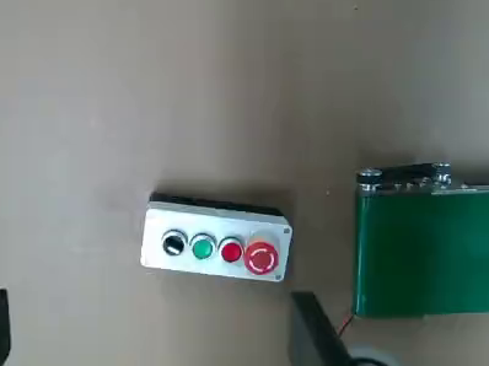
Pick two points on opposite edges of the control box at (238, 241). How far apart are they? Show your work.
Actual size ≈ 17.0 cm
Endpoints: (143, 229), (290, 248)
Size in pixels = √((290 - 143)² + (248 - 229)²) = 148 px
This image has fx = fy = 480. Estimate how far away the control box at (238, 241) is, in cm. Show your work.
Distance = focal length × actual size / size in pixels = 480 × 17.0 / 148 = 55.1 cm
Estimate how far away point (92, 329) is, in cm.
64.2
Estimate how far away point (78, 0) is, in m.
0.567
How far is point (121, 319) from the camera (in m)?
0.640
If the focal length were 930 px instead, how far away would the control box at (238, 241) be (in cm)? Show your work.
Distance = focal length × actual size / size in pixels = 930 × 17.0 / 148 = 106.8 cm
